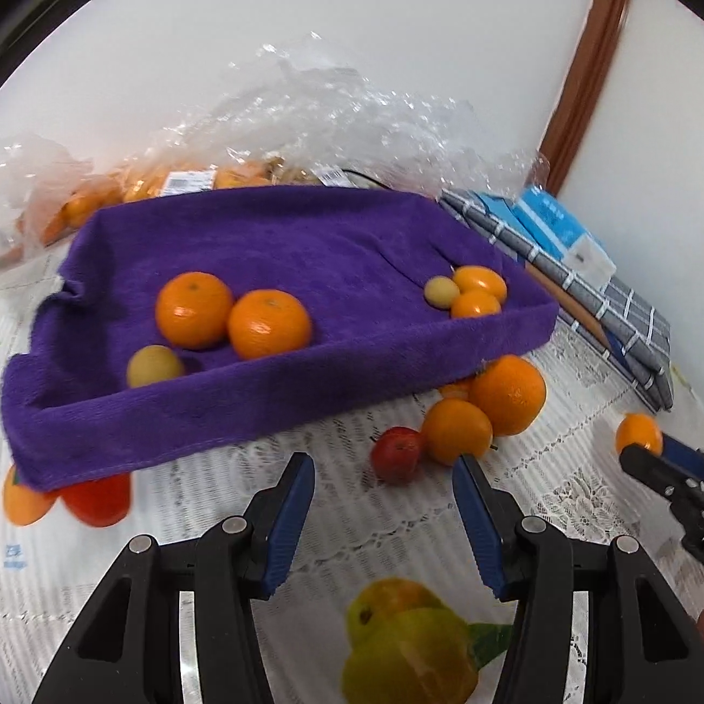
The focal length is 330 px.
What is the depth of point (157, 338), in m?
0.149
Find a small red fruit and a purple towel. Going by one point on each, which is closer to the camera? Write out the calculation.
Small red fruit: pixel (396, 453), depth ~ 13.2 cm
Purple towel: pixel (357, 255), depth ~ 25.6 cm
Depths: 13.2 < 25.6
Closer: small red fruit
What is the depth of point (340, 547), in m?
0.116
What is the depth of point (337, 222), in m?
0.290
